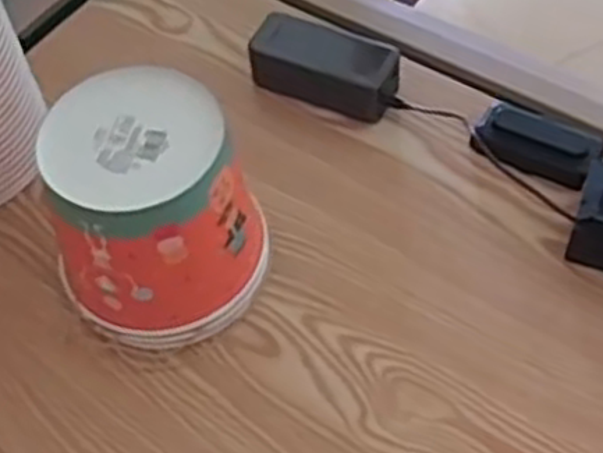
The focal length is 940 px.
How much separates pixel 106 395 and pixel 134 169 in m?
0.176

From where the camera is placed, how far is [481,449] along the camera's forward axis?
657 millimetres

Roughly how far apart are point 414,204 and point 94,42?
35.1 centimetres

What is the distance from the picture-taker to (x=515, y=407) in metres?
0.675

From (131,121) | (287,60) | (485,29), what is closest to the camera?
(131,121)

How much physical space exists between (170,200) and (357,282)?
7.63 inches

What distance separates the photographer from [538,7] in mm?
2310

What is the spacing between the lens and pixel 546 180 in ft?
2.581

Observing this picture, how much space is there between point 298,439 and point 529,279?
8.73 inches

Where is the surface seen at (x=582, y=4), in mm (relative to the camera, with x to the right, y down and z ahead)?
(695, -547, 2336)

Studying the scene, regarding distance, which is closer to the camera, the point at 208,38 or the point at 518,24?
the point at 208,38

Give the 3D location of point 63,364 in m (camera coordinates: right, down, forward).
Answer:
(-0.181, 0.105, 0.714)

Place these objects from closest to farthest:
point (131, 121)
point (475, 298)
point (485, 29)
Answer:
point (131, 121) < point (475, 298) < point (485, 29)

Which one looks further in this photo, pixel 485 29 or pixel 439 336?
pixel 485 29

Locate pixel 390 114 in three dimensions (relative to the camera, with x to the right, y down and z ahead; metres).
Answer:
(0.079, -0.098, 0.832)

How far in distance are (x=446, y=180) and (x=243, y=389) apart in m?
0.252

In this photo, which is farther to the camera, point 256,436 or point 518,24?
point 518,24

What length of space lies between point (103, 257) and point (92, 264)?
15mm

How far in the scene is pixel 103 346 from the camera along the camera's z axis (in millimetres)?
718

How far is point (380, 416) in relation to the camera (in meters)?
0.678

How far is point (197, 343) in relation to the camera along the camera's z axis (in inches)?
28.25

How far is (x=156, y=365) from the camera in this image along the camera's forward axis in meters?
0.710

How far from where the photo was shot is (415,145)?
32.31 inches
